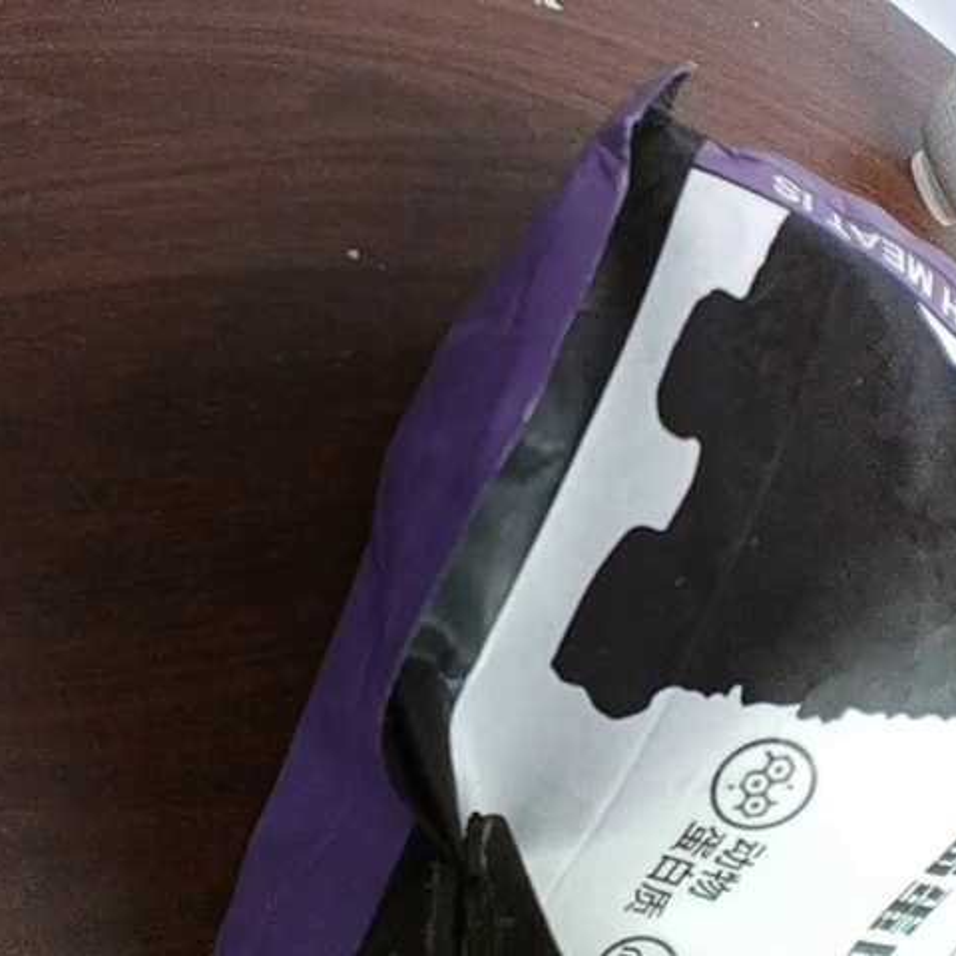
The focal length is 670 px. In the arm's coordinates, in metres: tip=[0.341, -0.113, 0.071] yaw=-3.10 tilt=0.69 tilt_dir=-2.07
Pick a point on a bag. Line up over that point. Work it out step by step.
Bag: at (700, 672)
Where the gripper would land: (356, 757)
Error right in the image ≈ 0.027 m
Error up in the image ≈ 0.028 m
Image right, in the arm's axes = (cos(yaw), sin(yaw)) = (cos(-3.10), sin(-3.10)) = (-0.999, -0.042)
Image up, in the arm's axes = (-sin(yaw), cos(yaw)) = (0.042, -0.999)
Move = error right * image right + error up * image up = 0.027 * (-0.999, -0.042) + 0.028 * (0.042, -0.999) = (-0.026, -0.029) m
New position = tip + move = (0.341, -0.113) + (-0.026, -0.029) = (0.315, -0.142) m
Length of the move = sqrt((-0.026)^2 + (-0.029)^2) = 0.039 m
Lined up before moving (within 0.02 m)? 0.039 >= 0.02, so no
